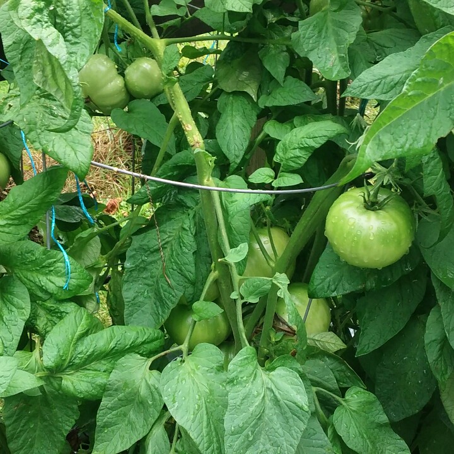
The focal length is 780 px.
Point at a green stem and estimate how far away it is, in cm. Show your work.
Position in the image: (302, 239)
Endpoints: (258, 359), (349, 154)
Size in the image = √((349 - 258)² + (359 - 154)²) = 224 px
Physical size ≈ 23.4 cm
Depth = focal length · physical size / size in the image = 780 · 23.4 / 224 = 81.5 cm
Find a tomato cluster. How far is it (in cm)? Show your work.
Position in the image: (118, 86)
Endpoints: (81, 84), (161, 79)
Size in the image = √((161 - 81)² + (84 - 79)²) = 80 px
Physical size ≈ 9.4 cm
Depth = focal length · physical size / size in the image = 780 · 9.4 / 80 = 91.7 cm
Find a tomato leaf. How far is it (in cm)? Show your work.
Position in the image: (151, 270)
Endpoints: (139, 325), (182, 207)
Size in the image = √((182 - 139)² + (325 - 207)²) = 126 px
Physical size ≈ 13.8 cm
Depth = focal length · physical size / size in the image = 780 · 13.8 / 126 = 85.4 cm
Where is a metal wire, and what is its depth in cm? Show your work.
Position in the image: (210, 187)
Endpoints: (91, 164), (335, 185)
Size in the image = √((335 - 91)² + (185 - 164)²) = 245 px
Physical size ≈ 22.9 cm
Depth = focal length · physical size / size in the image = 780 · 22.9 / 245 = 72.9 cm
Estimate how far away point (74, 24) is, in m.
0.575
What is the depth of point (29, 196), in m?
0.772
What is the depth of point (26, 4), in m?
0.560
